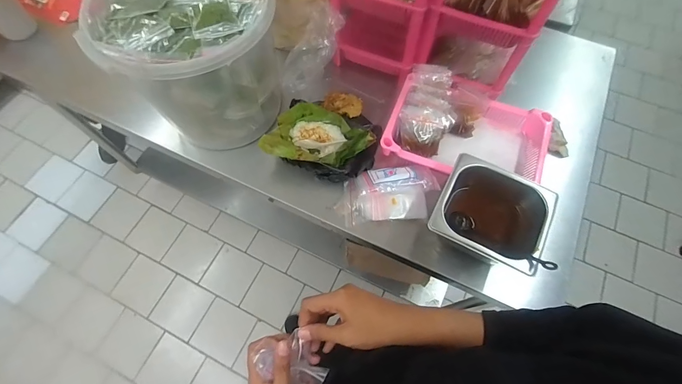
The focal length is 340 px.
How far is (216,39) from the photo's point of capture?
0.498 meters

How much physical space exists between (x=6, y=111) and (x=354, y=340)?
2.001 m

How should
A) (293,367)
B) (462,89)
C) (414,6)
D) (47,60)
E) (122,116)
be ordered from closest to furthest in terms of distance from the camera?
1. (293,367)
2. (414,6)
3. (462,89)
4. (47,60)
5. (122,116)

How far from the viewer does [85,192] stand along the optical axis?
147.9cm

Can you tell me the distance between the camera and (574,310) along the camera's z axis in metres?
0.396

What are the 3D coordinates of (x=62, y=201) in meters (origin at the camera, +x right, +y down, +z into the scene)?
(-1.222, 0.044, 1.481)

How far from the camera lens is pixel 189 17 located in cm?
51.4

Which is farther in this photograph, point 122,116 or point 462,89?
point 122,116

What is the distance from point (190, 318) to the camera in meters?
1.304

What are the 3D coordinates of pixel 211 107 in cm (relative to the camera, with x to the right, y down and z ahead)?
(-22.3, -14.5, 58.1)

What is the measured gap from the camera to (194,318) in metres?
1.303

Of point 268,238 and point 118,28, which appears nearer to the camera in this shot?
point 118,28

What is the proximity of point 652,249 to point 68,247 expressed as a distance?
7.789 ft

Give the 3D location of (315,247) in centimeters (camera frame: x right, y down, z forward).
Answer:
(-9.7, 21.3, 129.5)

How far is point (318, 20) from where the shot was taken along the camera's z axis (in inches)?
26.34

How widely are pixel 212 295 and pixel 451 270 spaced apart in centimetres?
104.1

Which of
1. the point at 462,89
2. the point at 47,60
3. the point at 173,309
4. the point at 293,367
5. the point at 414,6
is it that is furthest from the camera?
the point at 173,309

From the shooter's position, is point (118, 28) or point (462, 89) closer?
point (118, 28)

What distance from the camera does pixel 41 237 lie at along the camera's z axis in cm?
140.6

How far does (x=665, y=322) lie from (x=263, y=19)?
5.596ft

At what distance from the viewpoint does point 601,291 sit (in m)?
1.311

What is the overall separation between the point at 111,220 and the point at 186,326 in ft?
1.897

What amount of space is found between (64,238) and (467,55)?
5.277ft
